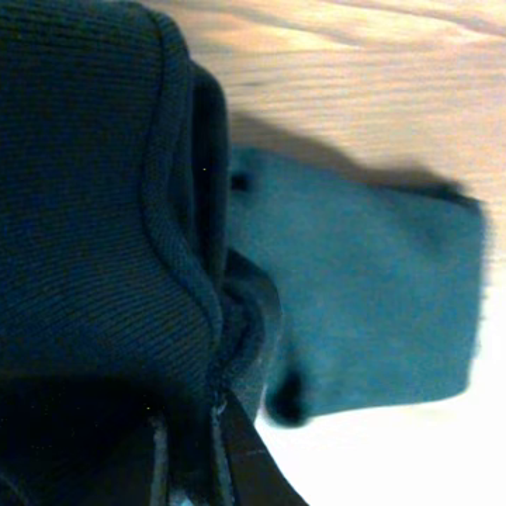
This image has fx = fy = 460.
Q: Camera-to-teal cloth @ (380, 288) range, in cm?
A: 26.6 cm
